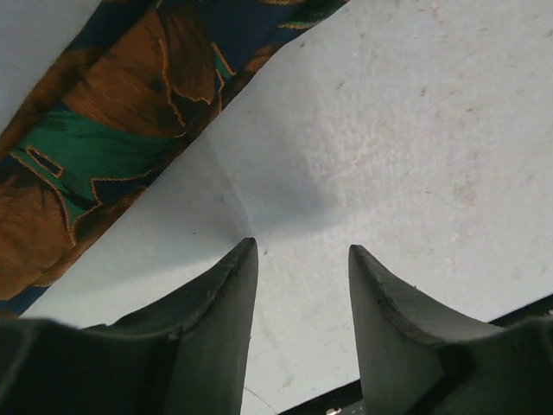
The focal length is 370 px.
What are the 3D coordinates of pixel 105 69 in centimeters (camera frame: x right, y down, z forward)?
(-4.5, -3.6, 10.2)

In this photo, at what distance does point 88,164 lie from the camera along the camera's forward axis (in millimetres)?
111

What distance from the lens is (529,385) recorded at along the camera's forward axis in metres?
0.04

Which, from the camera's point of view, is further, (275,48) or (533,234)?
(533,234)

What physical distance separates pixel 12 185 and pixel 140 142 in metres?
0.04

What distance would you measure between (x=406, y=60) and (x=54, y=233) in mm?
133

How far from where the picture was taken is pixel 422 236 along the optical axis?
178mm

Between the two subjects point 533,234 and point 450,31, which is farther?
point 533,234

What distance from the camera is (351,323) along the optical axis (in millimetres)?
194

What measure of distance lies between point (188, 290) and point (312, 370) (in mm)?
133

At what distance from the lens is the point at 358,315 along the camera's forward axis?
12.6cm

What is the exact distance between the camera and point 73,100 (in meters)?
0.10

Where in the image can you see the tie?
(92, 147)

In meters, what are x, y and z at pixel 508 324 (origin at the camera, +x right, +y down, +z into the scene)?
(0.154, 0.078, 0.233)

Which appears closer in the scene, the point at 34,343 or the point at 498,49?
the point at 34,343

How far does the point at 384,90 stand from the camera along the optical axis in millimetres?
138

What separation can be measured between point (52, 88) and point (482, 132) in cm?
16.2

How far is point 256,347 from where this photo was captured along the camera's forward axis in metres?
0.18
